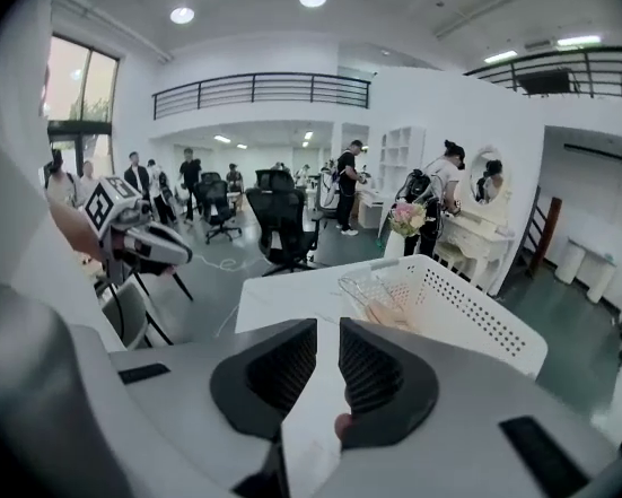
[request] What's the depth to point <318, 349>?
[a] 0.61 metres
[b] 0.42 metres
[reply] b
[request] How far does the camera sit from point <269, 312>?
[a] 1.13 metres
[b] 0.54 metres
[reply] b
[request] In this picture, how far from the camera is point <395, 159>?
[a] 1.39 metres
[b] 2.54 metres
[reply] b
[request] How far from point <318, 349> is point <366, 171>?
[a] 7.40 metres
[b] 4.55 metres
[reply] b
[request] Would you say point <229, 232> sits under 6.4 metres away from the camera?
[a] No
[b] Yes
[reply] b
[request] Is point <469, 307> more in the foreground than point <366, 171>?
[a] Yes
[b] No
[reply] a
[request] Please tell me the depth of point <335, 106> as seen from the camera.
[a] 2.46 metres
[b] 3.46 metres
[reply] b
